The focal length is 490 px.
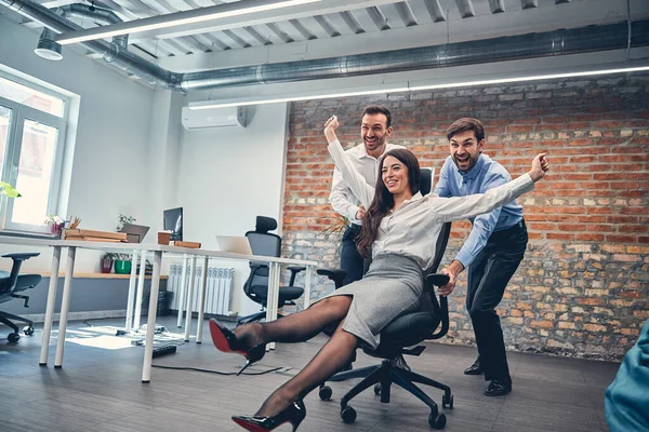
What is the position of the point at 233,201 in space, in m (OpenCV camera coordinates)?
(-1.19, -0.19, 6.44)

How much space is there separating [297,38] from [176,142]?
7.32ft

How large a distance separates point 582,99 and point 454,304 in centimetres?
244

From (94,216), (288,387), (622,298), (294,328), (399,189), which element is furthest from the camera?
(94,216)

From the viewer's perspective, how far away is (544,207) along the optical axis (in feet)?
16.4

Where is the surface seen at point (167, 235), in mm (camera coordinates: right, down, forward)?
(-892, 113, 2801)

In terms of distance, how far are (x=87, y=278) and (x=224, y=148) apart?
2360 mm

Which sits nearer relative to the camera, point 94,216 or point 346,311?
point 346,311

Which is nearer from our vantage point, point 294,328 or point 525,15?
point 294,328

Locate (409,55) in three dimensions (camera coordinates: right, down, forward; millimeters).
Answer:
(843, -1594, 4902)

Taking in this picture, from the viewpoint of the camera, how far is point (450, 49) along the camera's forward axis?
4742 mm

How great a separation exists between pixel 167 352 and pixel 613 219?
421cm

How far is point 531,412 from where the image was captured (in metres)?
2.43

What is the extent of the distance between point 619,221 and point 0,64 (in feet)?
20.7

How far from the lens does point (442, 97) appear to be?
5.53 metres

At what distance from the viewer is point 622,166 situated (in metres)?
4.81

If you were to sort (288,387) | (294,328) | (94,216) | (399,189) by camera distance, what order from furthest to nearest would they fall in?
(94,216)
(399,189)
(294,328)
(288,387)

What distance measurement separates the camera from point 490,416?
2.29m

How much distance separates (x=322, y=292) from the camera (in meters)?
5.76

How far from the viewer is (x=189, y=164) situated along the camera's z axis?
678 centimetres

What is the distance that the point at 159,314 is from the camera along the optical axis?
6.11 metres

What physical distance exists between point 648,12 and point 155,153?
5.82 meters

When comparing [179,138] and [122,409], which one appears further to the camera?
[179,138]
